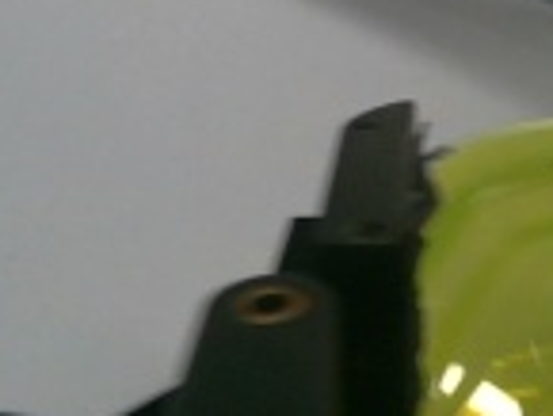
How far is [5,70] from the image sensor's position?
0.827 feet

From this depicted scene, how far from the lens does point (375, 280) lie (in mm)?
78

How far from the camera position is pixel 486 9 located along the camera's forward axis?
0.236 m

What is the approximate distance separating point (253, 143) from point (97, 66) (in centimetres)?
5.5

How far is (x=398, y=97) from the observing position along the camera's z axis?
0.226 m

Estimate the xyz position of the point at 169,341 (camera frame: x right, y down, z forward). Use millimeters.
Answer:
(-23, 30, 205)

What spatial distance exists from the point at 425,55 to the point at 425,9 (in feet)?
0.057

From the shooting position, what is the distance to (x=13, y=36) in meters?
0.258

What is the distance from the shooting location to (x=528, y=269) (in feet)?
0.482

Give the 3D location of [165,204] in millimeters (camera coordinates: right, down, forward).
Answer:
(-27, -2, 222)

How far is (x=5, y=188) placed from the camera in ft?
0.762

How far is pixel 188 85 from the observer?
0.240m

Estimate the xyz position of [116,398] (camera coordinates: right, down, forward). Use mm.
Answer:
(-34, 42, 201)

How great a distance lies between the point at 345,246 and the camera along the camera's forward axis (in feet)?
0.254

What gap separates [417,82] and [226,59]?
0.055m

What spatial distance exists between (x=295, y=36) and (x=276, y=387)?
0.190 metres
